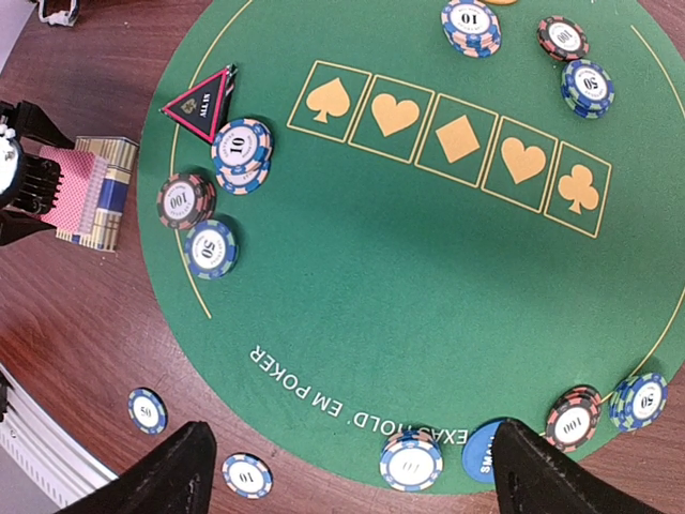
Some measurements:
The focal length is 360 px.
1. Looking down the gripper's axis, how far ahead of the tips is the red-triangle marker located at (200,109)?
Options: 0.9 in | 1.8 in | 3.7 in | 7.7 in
7.7 in
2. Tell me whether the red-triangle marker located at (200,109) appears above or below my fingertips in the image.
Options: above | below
above
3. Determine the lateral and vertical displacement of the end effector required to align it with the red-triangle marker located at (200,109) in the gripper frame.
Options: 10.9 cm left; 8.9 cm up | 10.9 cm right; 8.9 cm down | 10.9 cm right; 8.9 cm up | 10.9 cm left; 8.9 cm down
10.9 cm left; 8.9 cm up
